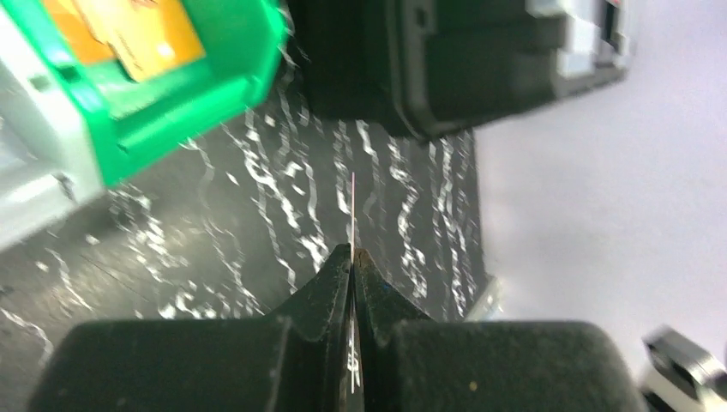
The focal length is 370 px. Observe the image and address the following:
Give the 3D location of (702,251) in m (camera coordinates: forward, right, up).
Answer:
(0.565, 0.534, -0.065)

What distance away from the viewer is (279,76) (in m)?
0.312

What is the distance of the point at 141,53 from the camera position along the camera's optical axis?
0.731 feet

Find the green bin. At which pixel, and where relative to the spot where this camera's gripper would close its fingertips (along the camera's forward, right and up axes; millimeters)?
(197, 94), offset (75, -95, 88)

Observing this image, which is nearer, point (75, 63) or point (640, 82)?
point (75, 63)

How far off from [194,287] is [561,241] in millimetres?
657

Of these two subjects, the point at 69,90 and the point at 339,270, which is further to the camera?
the point at 69,90

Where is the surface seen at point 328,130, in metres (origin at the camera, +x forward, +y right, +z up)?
(0.366, -0.027, 0.078)

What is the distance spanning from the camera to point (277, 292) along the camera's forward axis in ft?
1.110

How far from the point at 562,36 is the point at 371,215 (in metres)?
0.270

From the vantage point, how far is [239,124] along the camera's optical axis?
289 mm

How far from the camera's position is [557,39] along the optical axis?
0.210 meters

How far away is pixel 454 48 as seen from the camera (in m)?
0.232

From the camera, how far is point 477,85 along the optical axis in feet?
0.775

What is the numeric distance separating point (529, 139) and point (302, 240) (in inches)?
18.89

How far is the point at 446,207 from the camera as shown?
0.583m

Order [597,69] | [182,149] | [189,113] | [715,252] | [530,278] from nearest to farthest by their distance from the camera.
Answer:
[189,113] → [182,149] → [597,69] → [715,252] → [530,278]

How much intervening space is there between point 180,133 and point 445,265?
483 millimetres
